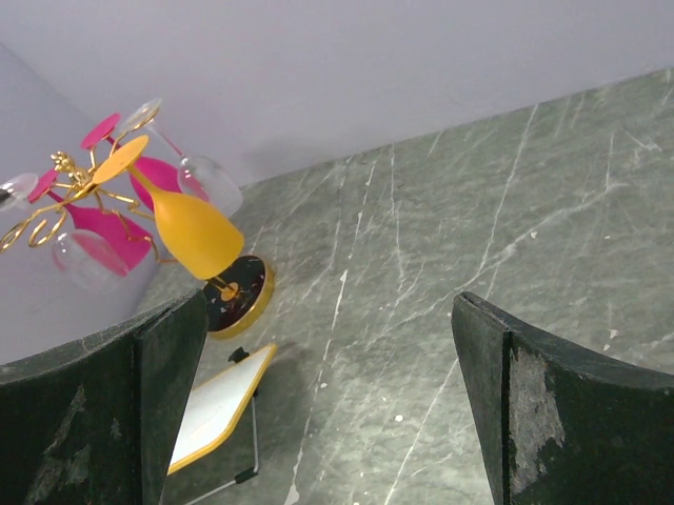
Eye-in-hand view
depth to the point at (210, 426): 16 inches
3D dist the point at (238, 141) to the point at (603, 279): 27 inches
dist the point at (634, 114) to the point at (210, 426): 25 inches
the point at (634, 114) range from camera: 21 inches
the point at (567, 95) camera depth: 24 inches
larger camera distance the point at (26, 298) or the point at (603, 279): the point at (26, 298)
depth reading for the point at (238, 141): 33 inches
